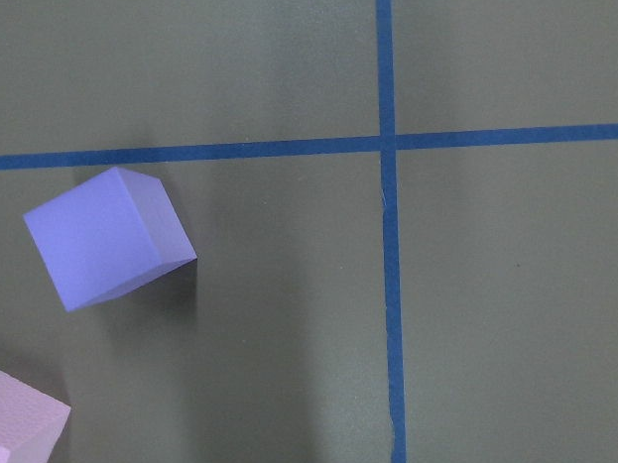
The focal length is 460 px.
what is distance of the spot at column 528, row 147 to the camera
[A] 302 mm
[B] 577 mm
[A] 302 mm
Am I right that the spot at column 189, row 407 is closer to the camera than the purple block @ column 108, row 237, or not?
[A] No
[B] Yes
[A] No
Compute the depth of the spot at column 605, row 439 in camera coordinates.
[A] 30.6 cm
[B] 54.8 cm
[A] 30.6 cm
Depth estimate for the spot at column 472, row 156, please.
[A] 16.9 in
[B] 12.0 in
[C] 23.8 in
[B] 12.0 in
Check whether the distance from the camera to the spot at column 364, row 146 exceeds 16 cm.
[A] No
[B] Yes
[B] Yes
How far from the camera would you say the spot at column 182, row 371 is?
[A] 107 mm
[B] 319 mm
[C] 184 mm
[B] 319 mm
